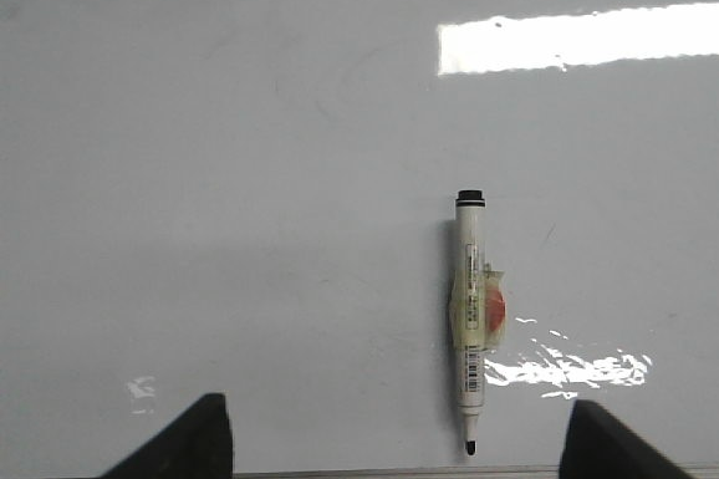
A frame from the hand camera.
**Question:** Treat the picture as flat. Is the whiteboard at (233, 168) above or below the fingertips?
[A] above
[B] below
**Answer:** A

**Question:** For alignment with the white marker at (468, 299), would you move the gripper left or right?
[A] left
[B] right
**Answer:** B

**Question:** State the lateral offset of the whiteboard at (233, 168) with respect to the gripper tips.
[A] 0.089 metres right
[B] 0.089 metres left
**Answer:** B

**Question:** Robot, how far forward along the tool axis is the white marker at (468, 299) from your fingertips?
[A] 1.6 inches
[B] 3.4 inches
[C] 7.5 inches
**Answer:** C

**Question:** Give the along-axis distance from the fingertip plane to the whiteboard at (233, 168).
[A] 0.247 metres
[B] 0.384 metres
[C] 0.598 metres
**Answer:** A

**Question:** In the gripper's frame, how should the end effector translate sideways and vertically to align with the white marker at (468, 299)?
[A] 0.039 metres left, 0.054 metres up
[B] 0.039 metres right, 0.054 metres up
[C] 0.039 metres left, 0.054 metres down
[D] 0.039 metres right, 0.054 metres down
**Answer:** D

